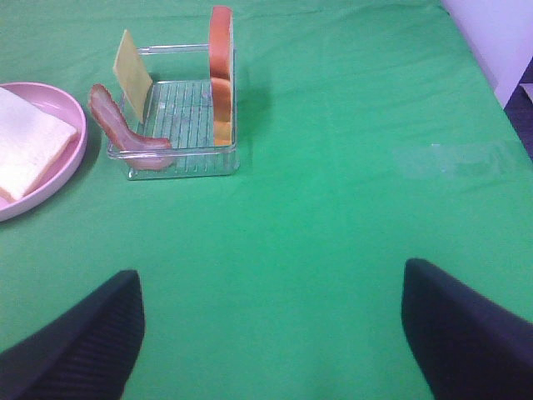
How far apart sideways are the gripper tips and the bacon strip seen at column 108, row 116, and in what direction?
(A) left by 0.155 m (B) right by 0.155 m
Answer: A
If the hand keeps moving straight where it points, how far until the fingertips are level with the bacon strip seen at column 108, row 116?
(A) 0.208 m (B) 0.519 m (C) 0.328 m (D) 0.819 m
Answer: C
